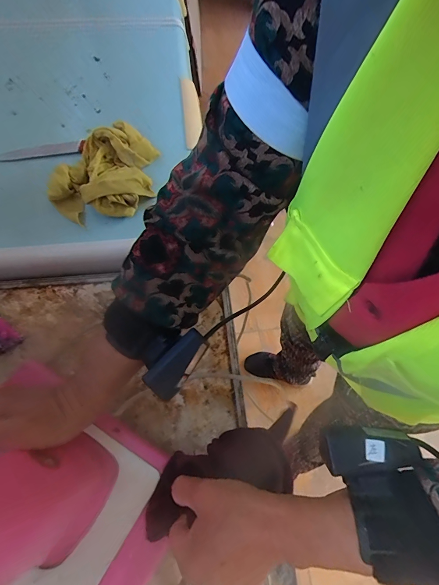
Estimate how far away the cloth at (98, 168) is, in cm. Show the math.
Opposite edges: (147, 139), (67, 219)
Actual span ≈ 16.5 cm
Span in the image = √((147 - 67)² + (219 - 139)²) = 113 px
Focal length ≈ 320 px
Depth = focal length · actual span / span in the image = 320 · 16.5 / 113 = 46.7 cm
